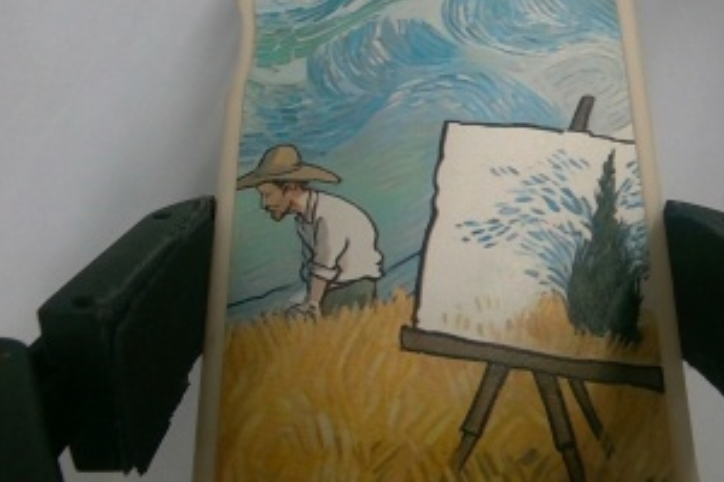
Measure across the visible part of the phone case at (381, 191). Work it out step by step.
Physical span ~ 7.0 cm
Edges: (218, 191), (657, 191)
Span in pixels = 657 - 218 = 439 px
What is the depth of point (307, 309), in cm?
7.8
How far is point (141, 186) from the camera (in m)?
0.15
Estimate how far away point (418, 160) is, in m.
0.08
